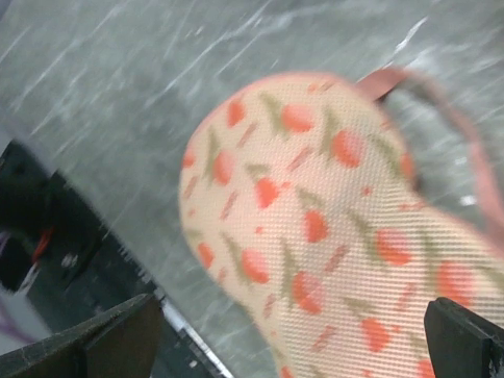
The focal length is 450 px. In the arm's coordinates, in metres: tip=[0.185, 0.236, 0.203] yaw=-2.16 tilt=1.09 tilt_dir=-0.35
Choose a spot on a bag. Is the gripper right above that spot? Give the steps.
Bag: at (319, 238)
Going straight down, the gripper lands at: (399, 314)
Gap right in the image ≈ -0.049 m
Gap up in the image ≈ 0.049 m
Image right, in the arm's axes = (cos(yaw), sin(yaw)) = (cos(-2.16), sin(-2.16)) = (-0.556, -0.831)
Image up, in the arm's axes = (-sin(yaw), cos(yaw)) = (0.831, -0.556)
Move = gap right × image right + gap up × image up = -0.049 × (-0.556, -0.831) + 0.049 × (0.831, -0.556) = (0.068, 0.013) m
Target = tip + move = (0.185, 0.236) + (0.068, 0.013) = (0.253, 0.249) m
Length of the move = √(0.068² + 0.013²) = 0.069 m
Lined up (within 0.02 m)? 0.069 ≥ 0.02, so no
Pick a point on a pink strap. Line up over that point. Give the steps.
Pink strap: at (380, 82)
Going straight down, the gripper lands at: (399, 314)
Gap right in the image ≈ -0.017 m
Gap up in the image ≈ 0.178 m
Image right, in the arm's axes = (cos(yaw), sin(yaw)) = (cos(-2.16), sin(-2.16)) = (-0.556, -0.831)
Image up, in the arm's axes = (-sin(yaw), cos(yaw)) = (0.831, -0.556)
Move = gap right × image right + gap up × image up = -0.017 × (-0.556, -0.831) + 0.178 × (0.831, -0.556) = (0.157, -0.085) m
Target = tip + move = (0.185, 0.236) + (0.157, -0.085) = (0.342, 0.151) m
Length of the move = √(0.157² + (-0.085)²) = 0.179 m
Lined up to begin with (within 0.02 m)? 0.179 ≥ 0.02, so no
